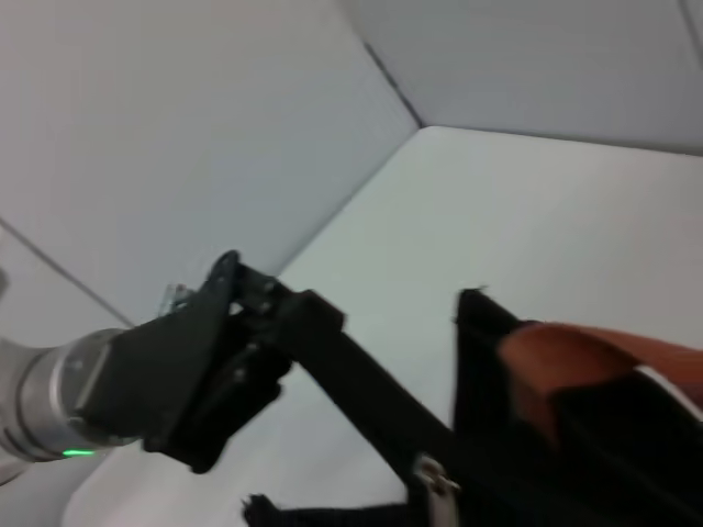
What's the distance from my viewpoint to the surface at (375, 216)?
Answer:
74.2 cm.
What's the depth of the surface at (320, 403) in this frame?
Answer:
57.6 cm.
Find the depth of the surface at (356, 294).
Answer:
65.7 cm.
How far into the scene is the surface at (399, 25), counting from the camera?
Answer:
69.8 cm.
Tell me the distance between the camera and the surface at (447, 133).
Answer:
77.0 cm.
